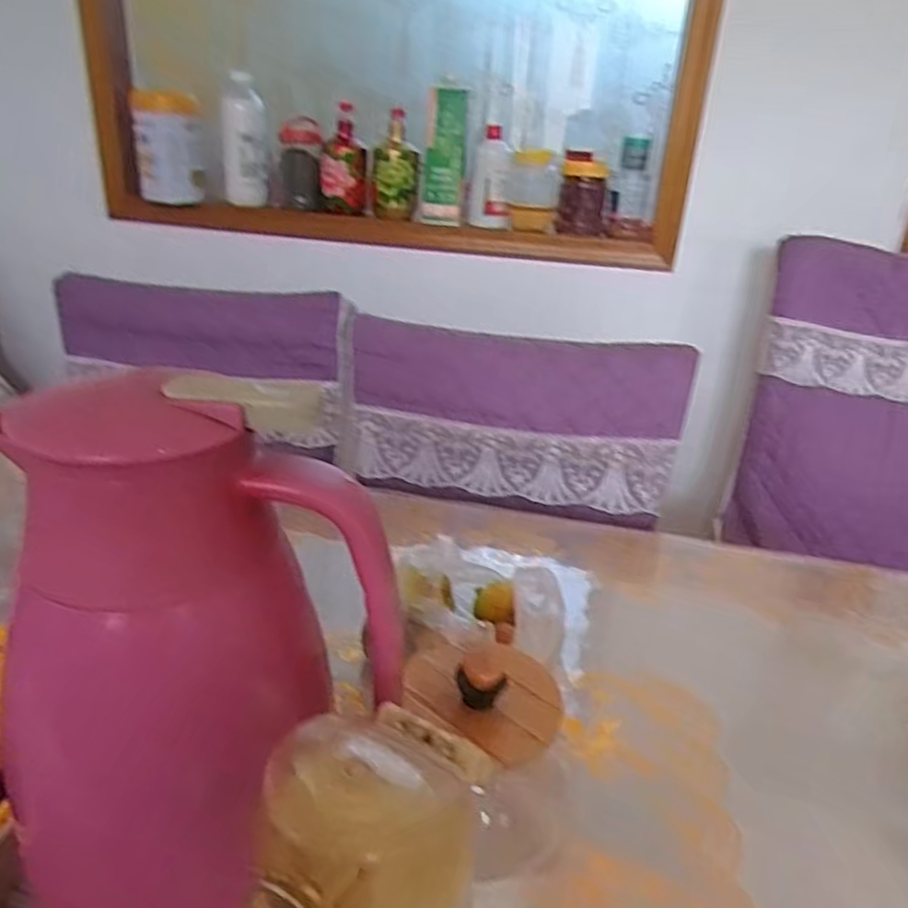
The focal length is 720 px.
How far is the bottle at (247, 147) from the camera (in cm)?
145.3
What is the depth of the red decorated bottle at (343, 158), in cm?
142.1
